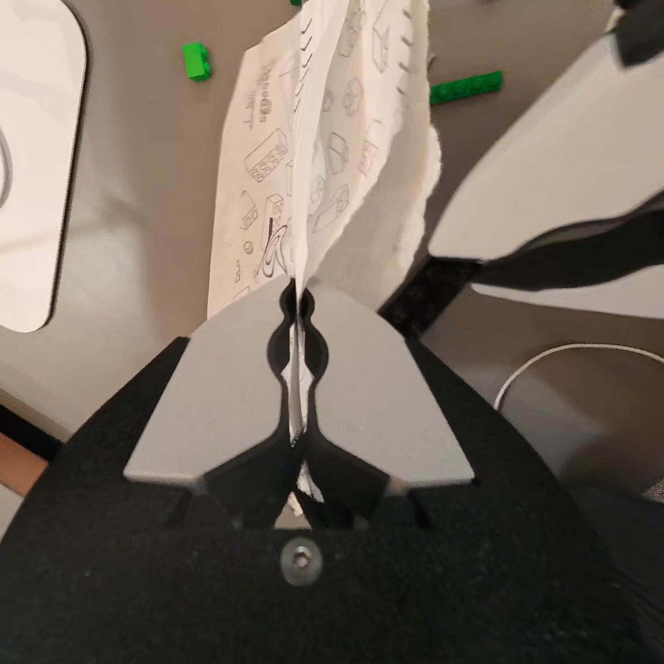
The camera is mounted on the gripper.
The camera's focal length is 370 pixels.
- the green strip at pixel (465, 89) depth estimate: 0.18m.
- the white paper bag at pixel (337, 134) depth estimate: 0.11m.
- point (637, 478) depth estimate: 0.26m.
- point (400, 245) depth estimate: 0.12m.
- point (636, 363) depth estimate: 0.23m.
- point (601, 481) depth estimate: 0.26m.
